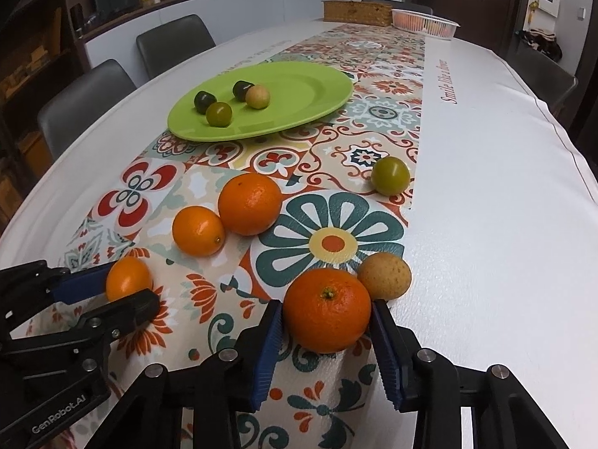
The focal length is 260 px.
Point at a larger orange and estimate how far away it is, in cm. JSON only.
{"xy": [326, 316], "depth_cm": 10.2}
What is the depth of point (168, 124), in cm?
22.1
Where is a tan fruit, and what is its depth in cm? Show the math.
Position in the image: (385, 276)
Opposite edges: (372, 254), (399, 297)
Span in pixels = sqrt((399 - 372)**2 + (297 - 254)**2) = 51 px
Actual span ~ 2.6 cm
Distance from the camera = focal length * actual span / span in pixels = 260 * 2.6 / 51 = 13.3 cm
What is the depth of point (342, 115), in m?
0.251
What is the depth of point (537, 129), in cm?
28.0
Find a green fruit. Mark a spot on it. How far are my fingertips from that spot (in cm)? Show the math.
Where the fingertips would meet: at (329, 307), depth ~ 12.9 cm
Green fruit: at (390, 175), depth ~ 16.7 cm
Ahead = object depth - fingertip depth = 16.7 - 12.9 = 3.8 cm
Right of the fingertips ~ 4.2 cm
Down from the fingertips ~ -7.7 cm
Straight-line distance = sqrt(ahead**2 + right**2 + down**2) = sqrt(3.8**2 + 4.2**2 + (-7.7)**2) = 9.6 cm
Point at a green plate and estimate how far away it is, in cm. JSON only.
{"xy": [306, 94], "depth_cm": 27.2}
